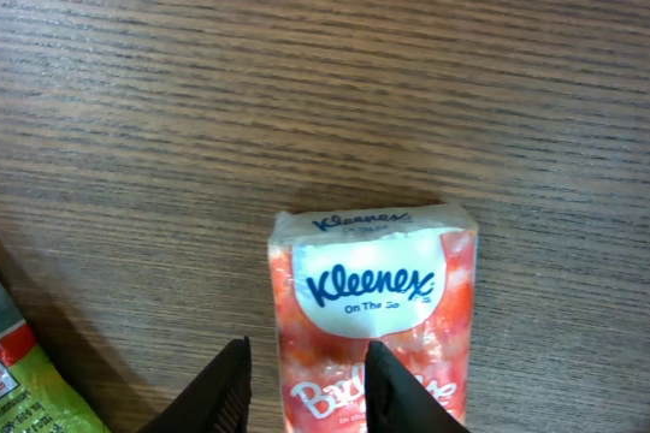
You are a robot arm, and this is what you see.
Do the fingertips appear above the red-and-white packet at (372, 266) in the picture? No.
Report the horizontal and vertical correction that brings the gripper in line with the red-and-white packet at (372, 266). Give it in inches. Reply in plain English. Lining up the fingers on the red-and-white packet means moving them 0.6 in to the right and 0.9 in up.
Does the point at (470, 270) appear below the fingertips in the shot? No.
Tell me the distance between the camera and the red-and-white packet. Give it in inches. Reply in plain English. The red-and-white packet appears at a camera distance of 3.6 in.
